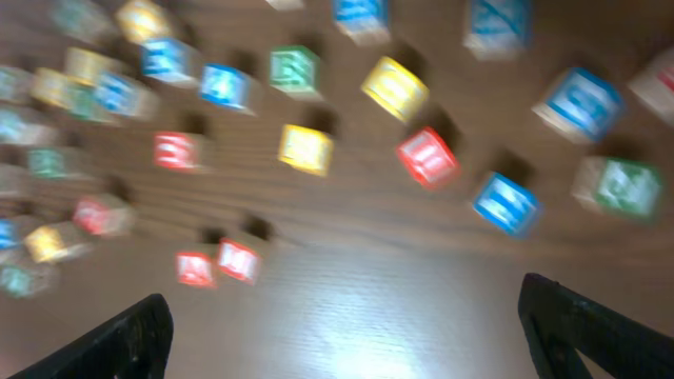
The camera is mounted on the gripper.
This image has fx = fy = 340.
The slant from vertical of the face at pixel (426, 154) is 89 degrees.
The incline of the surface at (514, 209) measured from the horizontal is 0 degrees.
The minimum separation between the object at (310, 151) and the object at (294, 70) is 2.7 cm.
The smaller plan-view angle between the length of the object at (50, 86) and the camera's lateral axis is 11 degrees.
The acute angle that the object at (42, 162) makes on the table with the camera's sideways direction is 1 degree.
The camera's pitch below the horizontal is 75 degrees.
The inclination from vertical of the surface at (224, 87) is 89 degrees.
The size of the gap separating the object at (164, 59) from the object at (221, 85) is 2.6 cm.
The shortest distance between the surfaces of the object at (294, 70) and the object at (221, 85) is 2.6 cm.
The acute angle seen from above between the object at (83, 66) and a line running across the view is 15 degrees.
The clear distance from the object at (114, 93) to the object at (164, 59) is 2.2 cm.
